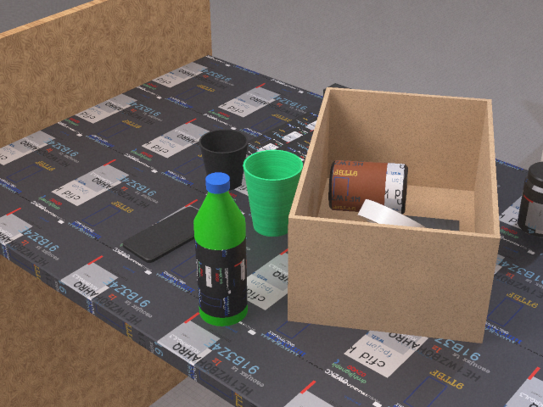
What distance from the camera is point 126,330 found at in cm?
120.3

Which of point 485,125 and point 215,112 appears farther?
point 215,112

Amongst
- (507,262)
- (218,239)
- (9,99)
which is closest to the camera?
(218,239)

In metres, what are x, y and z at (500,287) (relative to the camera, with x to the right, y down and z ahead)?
(0.327, 0.119, 1.253)

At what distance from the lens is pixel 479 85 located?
3816 mm

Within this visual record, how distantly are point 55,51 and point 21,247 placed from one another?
0.442m

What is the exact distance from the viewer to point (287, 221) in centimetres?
134.9

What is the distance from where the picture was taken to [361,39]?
424.6cm

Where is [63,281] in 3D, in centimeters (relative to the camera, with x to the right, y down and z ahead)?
(-30.2, 11.2, 127.0)

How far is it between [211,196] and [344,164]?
0.830 feet

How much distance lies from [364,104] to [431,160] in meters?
0.148

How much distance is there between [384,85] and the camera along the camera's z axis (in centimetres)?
382.0

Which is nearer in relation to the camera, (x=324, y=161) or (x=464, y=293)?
(x=464, y=293)

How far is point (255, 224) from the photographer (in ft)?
4.465

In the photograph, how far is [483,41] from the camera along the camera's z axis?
422.1 cm

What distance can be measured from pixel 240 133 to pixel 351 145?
187 mm

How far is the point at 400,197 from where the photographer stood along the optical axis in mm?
1241
